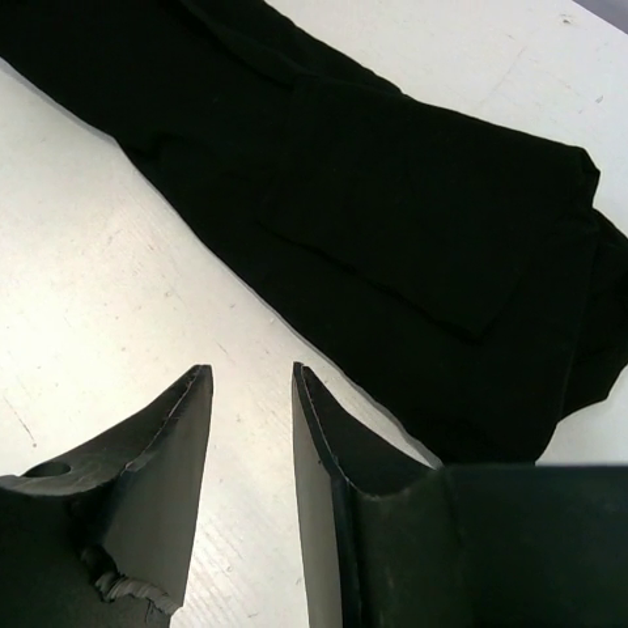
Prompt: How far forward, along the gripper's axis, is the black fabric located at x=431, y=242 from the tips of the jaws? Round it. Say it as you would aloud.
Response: Seventeen centimetres

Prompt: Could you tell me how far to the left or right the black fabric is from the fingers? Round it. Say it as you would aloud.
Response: Eleven centimetres right

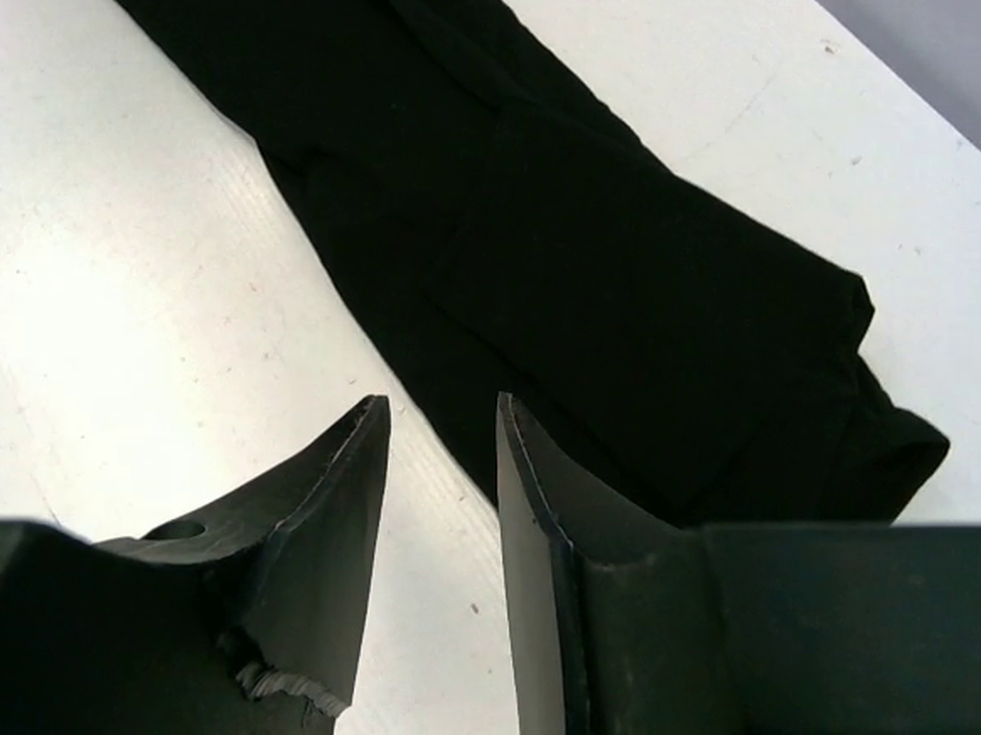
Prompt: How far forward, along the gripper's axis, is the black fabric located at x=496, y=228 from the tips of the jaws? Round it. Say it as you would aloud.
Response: Eighteen centimetres

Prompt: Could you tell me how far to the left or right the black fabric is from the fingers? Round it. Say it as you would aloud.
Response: Two centimetres right

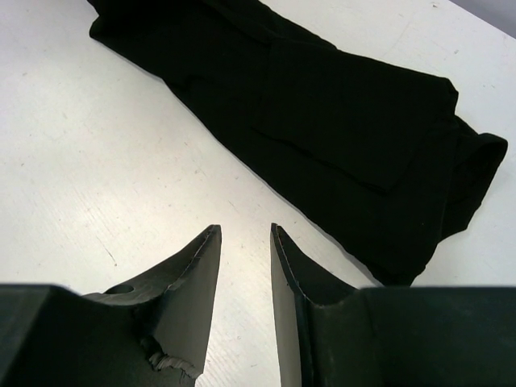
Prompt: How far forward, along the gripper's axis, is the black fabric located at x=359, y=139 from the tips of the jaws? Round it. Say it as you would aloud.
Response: Eighteen centimetres

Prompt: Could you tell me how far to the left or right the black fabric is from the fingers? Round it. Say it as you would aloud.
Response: Eleven centimetres right

